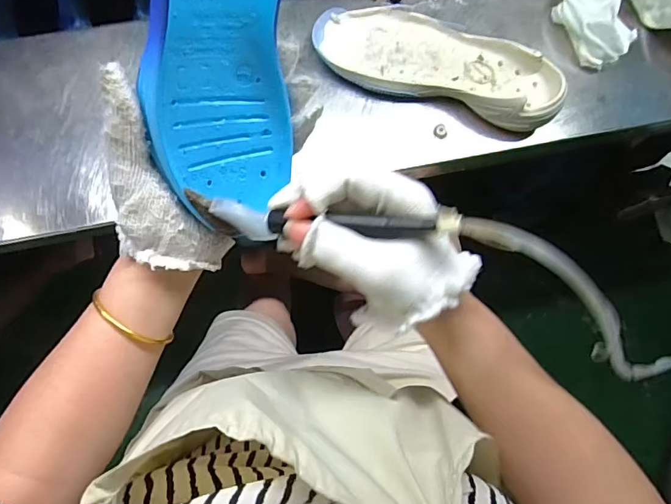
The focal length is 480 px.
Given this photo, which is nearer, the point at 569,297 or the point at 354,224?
the point at 354,224

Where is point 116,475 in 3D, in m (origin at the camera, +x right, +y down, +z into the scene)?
(-0.100, 0.101, 0.215)

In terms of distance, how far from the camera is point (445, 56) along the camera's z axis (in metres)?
0.564

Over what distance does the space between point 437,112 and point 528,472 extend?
1.316ft

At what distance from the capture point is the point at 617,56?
0.581 m

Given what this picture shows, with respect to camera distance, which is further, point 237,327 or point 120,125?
point 237,327

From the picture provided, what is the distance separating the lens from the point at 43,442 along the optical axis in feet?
0.938

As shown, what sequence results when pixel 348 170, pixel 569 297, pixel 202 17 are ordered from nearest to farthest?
1. pixel 202 17
2. pixel 348 170
3. pixel 569 297

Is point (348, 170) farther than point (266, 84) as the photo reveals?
Yes

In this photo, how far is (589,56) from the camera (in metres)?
0.581

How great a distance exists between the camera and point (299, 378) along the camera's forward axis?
32.8 centimetres

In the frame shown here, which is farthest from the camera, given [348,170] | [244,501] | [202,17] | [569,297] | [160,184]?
[569,297]

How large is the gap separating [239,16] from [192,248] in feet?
0.470

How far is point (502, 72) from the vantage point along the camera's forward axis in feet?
1.832

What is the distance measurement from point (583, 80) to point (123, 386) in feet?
1.956

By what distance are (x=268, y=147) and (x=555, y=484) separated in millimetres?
280

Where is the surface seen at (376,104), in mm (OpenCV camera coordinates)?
(48, -173, 563)

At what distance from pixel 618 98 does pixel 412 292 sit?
1.600 feet

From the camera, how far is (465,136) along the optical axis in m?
0.569

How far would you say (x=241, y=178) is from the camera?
31.9cm

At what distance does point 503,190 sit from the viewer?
4.071ft

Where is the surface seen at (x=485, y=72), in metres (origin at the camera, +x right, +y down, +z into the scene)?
(0.171, -0.206, 0.557)

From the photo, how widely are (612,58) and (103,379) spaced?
0.632 meters
